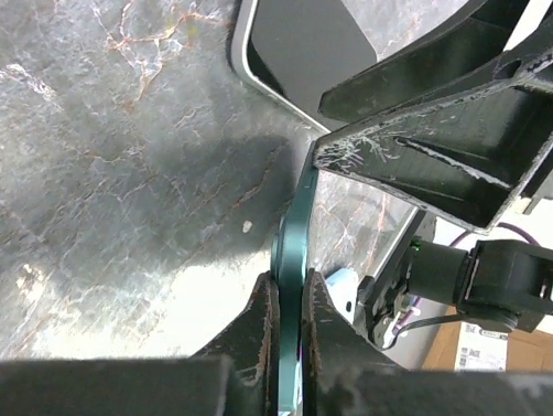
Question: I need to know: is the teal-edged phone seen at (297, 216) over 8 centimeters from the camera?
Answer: yes

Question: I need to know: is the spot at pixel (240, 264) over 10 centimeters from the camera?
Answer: yes

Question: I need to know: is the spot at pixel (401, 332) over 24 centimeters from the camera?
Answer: yes

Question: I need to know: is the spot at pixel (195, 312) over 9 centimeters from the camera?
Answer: yes

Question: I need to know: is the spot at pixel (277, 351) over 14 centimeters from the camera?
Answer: no

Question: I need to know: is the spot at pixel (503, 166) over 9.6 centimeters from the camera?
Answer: yes

